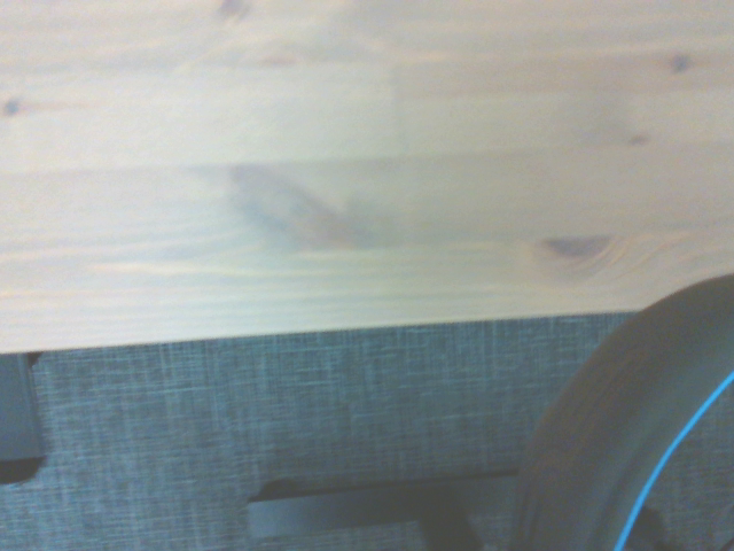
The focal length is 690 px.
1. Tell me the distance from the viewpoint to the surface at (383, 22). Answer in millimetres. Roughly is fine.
343 millimetres
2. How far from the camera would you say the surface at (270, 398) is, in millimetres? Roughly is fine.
1117 millimetres
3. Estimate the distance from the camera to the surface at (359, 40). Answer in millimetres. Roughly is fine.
343 millimetres
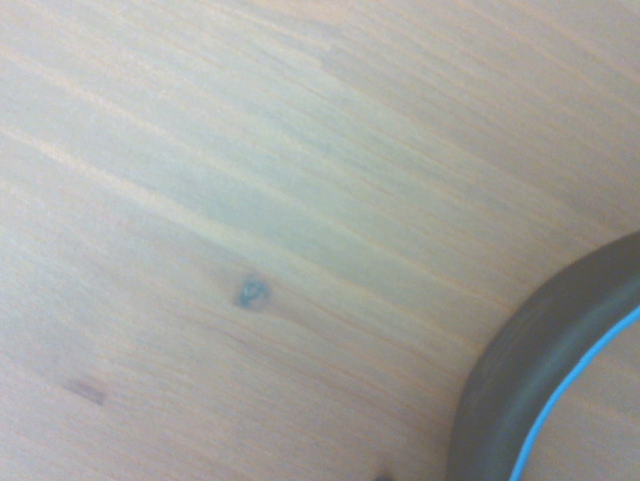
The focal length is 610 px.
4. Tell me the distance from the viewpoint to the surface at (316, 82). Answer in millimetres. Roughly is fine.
150 millimetres
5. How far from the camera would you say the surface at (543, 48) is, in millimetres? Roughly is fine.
151 millimetres
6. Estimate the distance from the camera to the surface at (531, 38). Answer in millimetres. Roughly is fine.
151 millimetres
